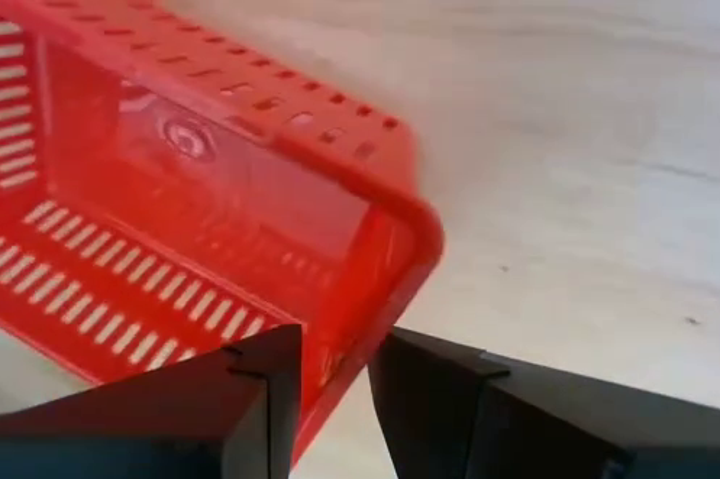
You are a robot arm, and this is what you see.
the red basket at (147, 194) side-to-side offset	left 2.7 inches
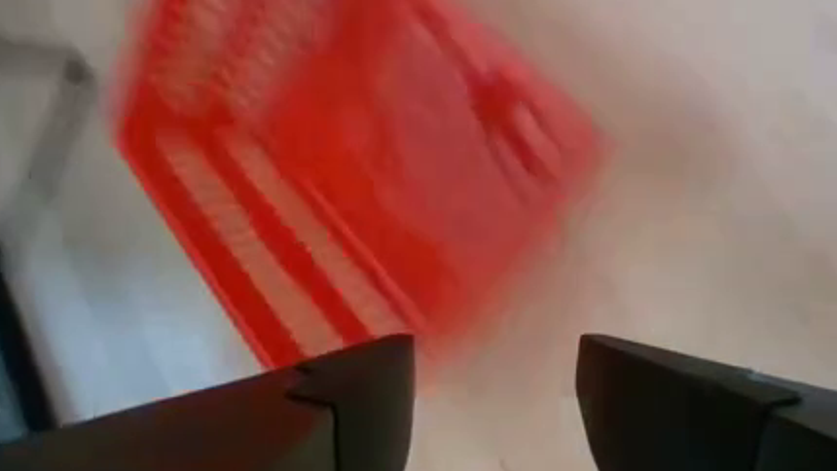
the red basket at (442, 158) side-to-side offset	left 0.4 inches
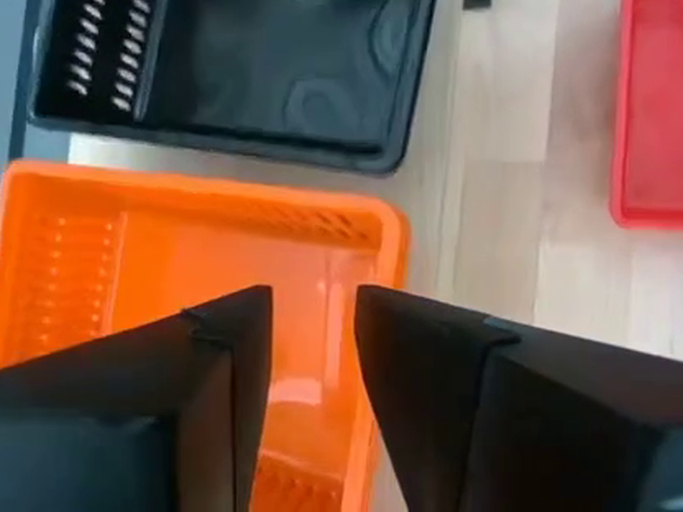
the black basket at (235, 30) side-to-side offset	left 1.4 inches
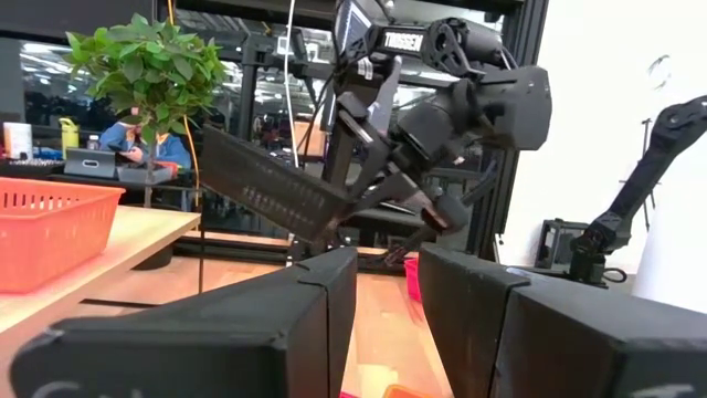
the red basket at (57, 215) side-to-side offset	left 8.5 inches
